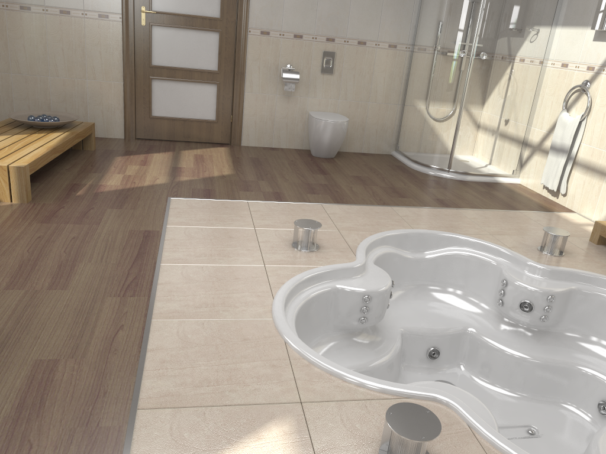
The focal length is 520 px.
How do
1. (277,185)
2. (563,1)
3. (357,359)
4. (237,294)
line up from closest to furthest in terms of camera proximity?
(237,294) → (357,359) → (277,185) → (563,1)

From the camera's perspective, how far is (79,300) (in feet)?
6.81

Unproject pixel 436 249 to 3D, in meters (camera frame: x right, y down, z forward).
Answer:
(0.82, 0.14, 3.23)

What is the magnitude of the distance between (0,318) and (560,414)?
104 inches

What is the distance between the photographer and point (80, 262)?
7.84 ft

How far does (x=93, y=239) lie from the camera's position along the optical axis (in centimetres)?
264

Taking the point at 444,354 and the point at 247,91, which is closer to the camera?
the point at 444,354

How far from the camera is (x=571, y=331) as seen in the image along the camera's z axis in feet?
9.43

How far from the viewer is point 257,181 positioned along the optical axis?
154 inches

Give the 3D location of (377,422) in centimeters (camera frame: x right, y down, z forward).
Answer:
(22, 59, 158)

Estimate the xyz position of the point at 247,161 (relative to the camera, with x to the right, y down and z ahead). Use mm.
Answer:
(-476, -557, 4471)

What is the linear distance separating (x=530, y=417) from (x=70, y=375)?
7.24 feet

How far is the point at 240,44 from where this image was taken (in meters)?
4.70

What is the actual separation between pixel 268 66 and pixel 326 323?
3000 mm

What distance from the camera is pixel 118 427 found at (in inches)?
57.5

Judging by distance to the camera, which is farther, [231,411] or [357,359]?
[357,359]

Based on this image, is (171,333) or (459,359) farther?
(459,359)

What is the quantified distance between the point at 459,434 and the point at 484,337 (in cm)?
144

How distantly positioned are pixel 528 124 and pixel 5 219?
159 inches

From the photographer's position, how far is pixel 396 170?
471 centimetres

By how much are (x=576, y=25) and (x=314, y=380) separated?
3.73 metres

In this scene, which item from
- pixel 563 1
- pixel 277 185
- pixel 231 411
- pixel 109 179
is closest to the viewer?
pixel 231 411

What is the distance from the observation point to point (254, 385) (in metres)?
1.69
